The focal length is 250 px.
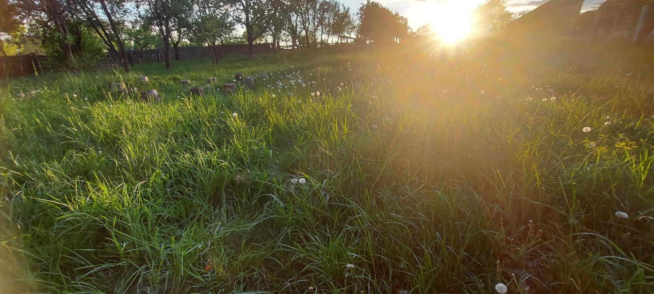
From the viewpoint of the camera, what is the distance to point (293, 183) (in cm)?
179

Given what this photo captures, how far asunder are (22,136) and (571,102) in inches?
262

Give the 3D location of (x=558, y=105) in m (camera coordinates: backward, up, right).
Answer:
(-3.17, 0.54, 2.99)

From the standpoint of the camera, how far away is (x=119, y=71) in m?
7.47

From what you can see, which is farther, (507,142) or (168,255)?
(507,142)

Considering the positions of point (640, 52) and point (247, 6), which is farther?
point (247, 6)

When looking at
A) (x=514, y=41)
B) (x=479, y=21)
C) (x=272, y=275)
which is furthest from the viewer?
(x=479, y=21)

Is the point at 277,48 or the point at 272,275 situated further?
the point at 277,48

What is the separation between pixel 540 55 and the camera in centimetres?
1255

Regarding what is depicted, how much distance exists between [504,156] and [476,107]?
1.37m

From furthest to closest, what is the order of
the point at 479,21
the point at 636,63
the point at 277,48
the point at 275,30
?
1. the point at 479,21
2. the point at 277,48
3. the point at 275,30
4. the point at 636,63

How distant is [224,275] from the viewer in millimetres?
1242

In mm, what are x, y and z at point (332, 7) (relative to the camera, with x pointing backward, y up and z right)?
(-34531, 19608, 713)

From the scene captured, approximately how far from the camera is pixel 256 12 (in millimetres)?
20844

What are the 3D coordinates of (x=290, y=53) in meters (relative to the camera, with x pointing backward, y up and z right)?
(-22.75, 8.71, -3.41)

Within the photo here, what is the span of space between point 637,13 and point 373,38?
24478 millimetres

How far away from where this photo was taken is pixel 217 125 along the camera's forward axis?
10.1ft

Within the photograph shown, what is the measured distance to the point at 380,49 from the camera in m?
19.0

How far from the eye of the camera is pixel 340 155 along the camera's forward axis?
2.15 meters

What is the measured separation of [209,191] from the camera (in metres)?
1.81

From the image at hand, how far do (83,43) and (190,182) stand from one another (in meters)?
16.1

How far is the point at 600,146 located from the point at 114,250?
3.58 metres

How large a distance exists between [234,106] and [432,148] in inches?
114
